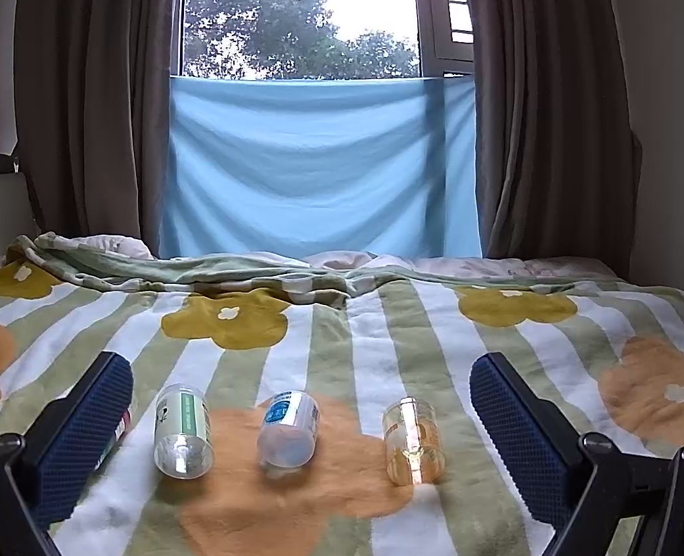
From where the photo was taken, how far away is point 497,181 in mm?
1237

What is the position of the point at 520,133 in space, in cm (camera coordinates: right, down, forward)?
(58.8, -44.8, 116.0)

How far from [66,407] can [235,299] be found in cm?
74.2

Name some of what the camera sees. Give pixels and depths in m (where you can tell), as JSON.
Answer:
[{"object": "blue cloth", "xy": [321, 169], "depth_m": 1.284}, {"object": "red cup", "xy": [121, 430]}, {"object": "green cup", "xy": [183, 432], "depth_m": 0.354}]

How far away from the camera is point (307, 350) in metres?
0.65

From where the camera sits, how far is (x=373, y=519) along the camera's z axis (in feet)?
1.07

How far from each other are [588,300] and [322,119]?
0.95m

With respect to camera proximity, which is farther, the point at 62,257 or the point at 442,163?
the point at 442,163

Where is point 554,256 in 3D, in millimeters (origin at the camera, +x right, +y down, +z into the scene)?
(752, -59, 1282)

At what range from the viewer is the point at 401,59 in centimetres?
122.7

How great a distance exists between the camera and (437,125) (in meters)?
1.28

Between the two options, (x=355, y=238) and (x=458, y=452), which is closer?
(x=458, y=452)

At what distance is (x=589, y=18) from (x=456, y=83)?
1.850ft

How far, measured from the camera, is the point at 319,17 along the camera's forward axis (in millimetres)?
1149

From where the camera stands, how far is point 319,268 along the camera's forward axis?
94.0 cm

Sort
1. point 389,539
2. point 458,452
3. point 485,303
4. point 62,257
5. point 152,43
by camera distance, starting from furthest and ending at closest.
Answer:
point 152,43
point 62,257
point 485,303
point 458,452
point 389,539

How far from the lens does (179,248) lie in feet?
4.25

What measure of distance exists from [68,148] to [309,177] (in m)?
0.82
